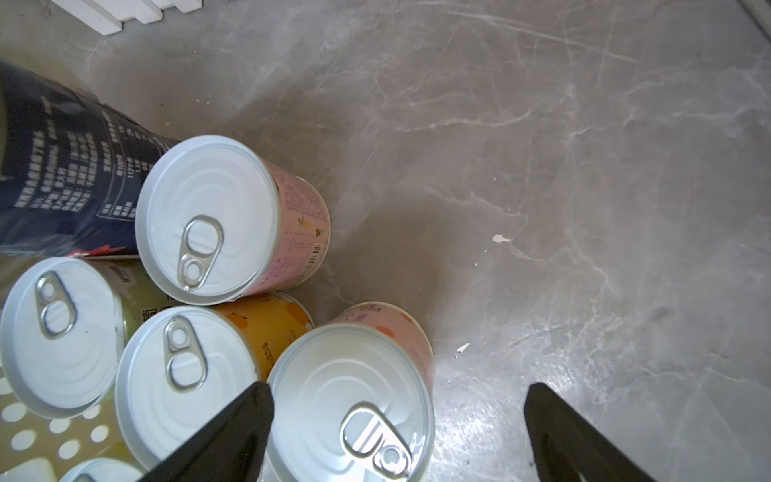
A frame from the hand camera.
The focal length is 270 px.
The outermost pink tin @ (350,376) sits 0.03 meters from the gripper's fingertips.
